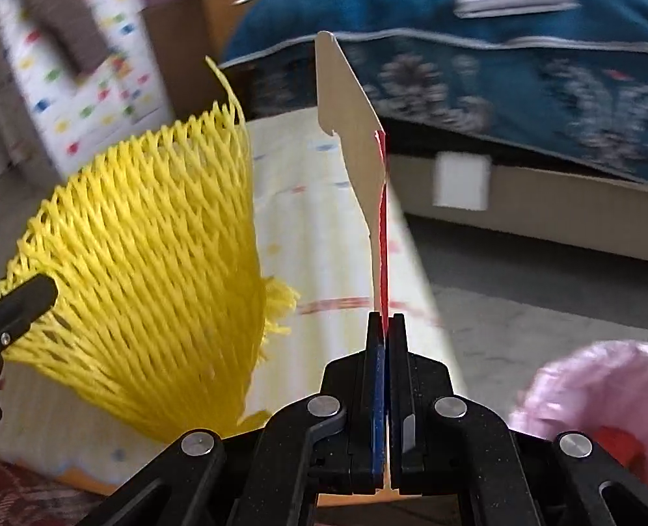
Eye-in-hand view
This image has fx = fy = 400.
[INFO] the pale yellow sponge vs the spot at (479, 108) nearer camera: not visible
[INFO] pink bag in frame: yep
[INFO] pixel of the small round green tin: small round green tin not found
